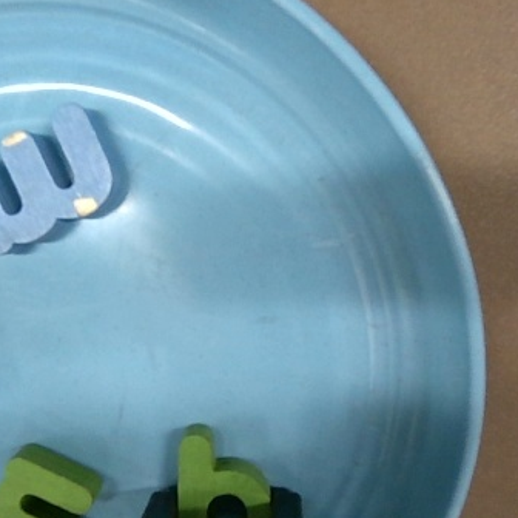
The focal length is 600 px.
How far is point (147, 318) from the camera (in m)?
0.149
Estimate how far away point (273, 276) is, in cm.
14.5
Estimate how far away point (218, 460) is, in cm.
15.5
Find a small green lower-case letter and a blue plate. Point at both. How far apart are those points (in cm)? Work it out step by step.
Small green lower-case letter: at (45, 494), depth ≈ 15.6 cm
Blue plate: at (272, 285), depth ≈ 14.6 cm
Offset in the image plane ≈ 8.0 cm
Depth offset = 15.6 - 14.6 = 1.0 cm
Straight-line distance = sqrt(offset in the image plane^2 + depth offset^2) = sqrt(8.0^2 + 1.0^2) = 8.1 cm
